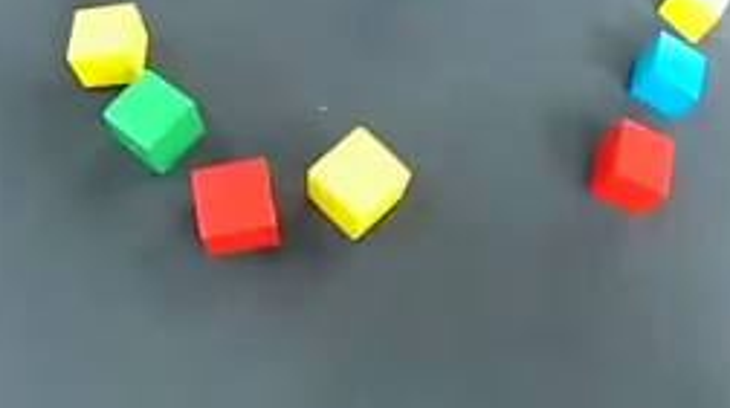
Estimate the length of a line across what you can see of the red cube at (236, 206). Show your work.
Real size ≈ 3.0 cm
Edge pixels: (198, 213), (272, 201)
Apparent size = √((272 - 198)² + (213 - 201)²) = 75 px
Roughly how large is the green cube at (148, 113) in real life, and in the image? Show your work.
Real size ≈ 4.1 cm
Edge pixels: (124, 89), (188, 153)
Apparent size = √((188 - 124)² + (153 - 89)²) = 91 px
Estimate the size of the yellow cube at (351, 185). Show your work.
Real size ≈ 3.6 cm
Edge pixels: (326, 212), (387, 150)
Apparent size = √((387 - 326)² + (212 - 150)²) = 87 px
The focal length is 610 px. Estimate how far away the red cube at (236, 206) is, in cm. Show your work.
Depth = focal length · real size / apparent size = 610 · 3.0 / 75 = 24.4 cm
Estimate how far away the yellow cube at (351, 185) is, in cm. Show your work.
Depth = focal length · real size / apparent size = 610 · 3.6 / 87 = 25.2 cm
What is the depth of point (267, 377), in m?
0.25
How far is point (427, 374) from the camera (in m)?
0.25
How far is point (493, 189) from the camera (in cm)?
26.9
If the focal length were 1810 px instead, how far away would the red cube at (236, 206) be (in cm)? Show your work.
Depth = focal length · real size / apparent size = 1810 · 3.0 / 75 = 72.4 cm
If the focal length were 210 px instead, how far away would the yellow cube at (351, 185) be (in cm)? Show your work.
Depth = focal length · real size / apparent size = 210 · 3.6 / 87 = 8.7 cm
